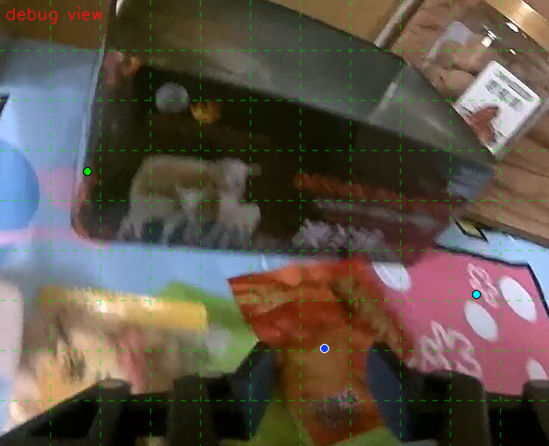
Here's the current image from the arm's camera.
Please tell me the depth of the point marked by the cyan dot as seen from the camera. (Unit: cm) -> 26.6 centimetres.
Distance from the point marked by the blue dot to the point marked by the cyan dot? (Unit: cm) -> About 14.6 centimetres.
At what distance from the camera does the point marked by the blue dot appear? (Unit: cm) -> That's 17.1 centimetres.
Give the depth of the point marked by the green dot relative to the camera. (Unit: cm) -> Estimated at 15.1 centimetres.
